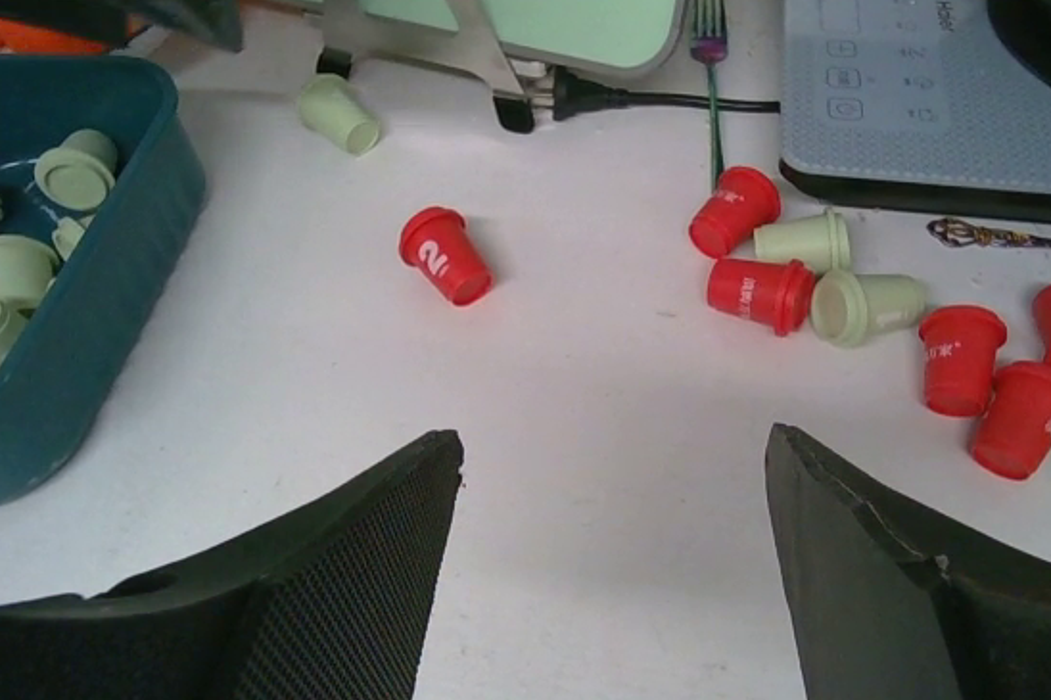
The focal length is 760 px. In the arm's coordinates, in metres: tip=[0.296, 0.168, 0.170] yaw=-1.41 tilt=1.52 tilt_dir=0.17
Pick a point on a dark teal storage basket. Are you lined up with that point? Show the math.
Dark teal storage basket: pixel (56, 378)
Where the gripper would land if lowered straight down: (624, 670)
Error right in the picture: about -0.231 m
Error up in the picture: about 0.102 m
Picture right, in the arm's axes = (cos(yaw), sin(yaw)) = (cos(-1.41), sin(-1.41)) = (0.160, -0.987)
Picture up, in the arm's axes = (-sin(yaw), cos(yaw)) = (0.987, 0.160)
Move = error right * picture right + error up * picture up = -0.231 * (0.160, -0.987) + 0.102 * (0.987, 0.160) = (0.064, 0.244) m
Goal = tip + move = (0.296, 0.168) + (0.064, 0.244) = (0.360, 0.412) m
Distance to move = sqrt(0.064^2 + 0.244^2) = 0.252 m
Lined up (within 0.02 m)? 0.252 >= 0.02, so no
